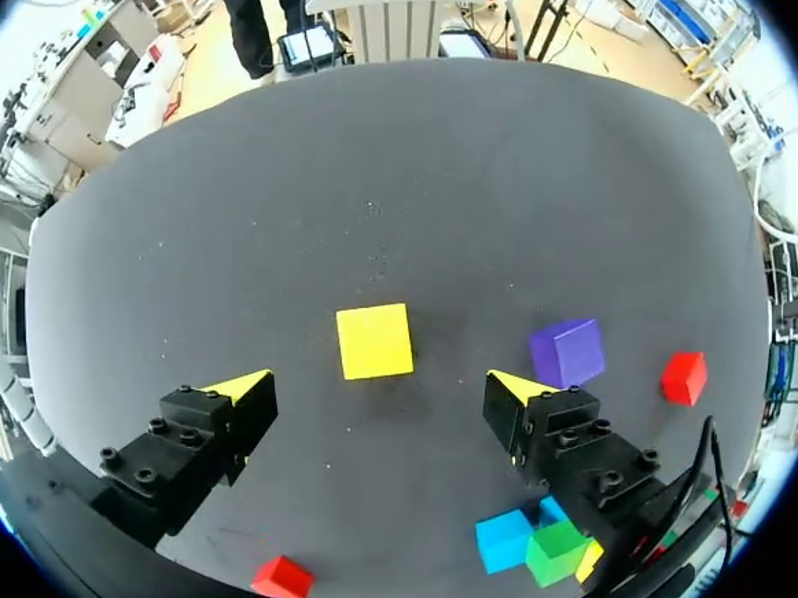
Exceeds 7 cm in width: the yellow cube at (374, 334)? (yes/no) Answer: No
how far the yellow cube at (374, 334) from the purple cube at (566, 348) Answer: Approx. 9.2 cm
